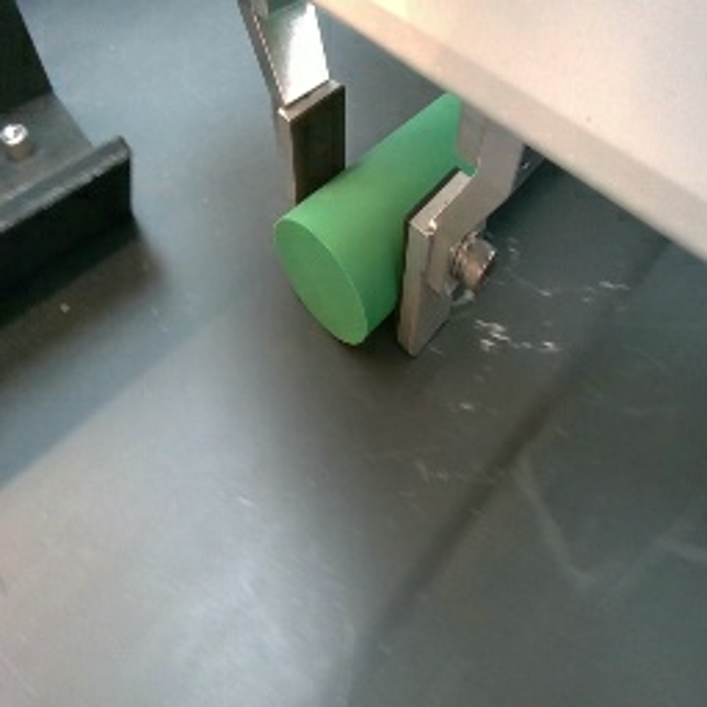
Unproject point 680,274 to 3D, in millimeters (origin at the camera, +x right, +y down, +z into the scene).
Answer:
(104, -18, 132)

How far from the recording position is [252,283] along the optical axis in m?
0.151

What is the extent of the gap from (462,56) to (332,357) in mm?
79

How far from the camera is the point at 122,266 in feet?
0.506

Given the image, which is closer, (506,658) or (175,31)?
(506,658)

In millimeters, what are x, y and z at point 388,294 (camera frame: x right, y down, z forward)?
(12, -13, 123)

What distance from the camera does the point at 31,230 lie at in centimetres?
12.1

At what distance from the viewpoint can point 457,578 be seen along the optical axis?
0.094 m

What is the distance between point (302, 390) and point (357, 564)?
0.042 m

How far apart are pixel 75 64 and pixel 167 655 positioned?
0.220 meters

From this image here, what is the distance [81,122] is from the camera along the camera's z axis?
0.193 meters

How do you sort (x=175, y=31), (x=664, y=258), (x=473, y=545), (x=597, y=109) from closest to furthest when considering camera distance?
(x=597, y=109) → (x=473, y=545) → (x=664, y=258) → (x=175, y=31)

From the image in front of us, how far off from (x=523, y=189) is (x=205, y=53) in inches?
6.49

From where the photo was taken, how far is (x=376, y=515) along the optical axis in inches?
4.53

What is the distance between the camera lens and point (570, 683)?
6.9cm

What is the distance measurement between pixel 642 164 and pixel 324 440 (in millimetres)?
89

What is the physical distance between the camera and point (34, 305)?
0.146 m

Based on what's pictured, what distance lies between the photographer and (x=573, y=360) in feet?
0.451

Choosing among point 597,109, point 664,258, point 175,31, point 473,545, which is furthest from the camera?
point 175,31

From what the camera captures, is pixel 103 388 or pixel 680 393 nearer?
pixel 680 393

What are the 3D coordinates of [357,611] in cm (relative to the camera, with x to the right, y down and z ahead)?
(0.3, 4.7, 10.4)

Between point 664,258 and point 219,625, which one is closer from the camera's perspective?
point 219,625

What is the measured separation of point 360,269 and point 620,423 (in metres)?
0.070
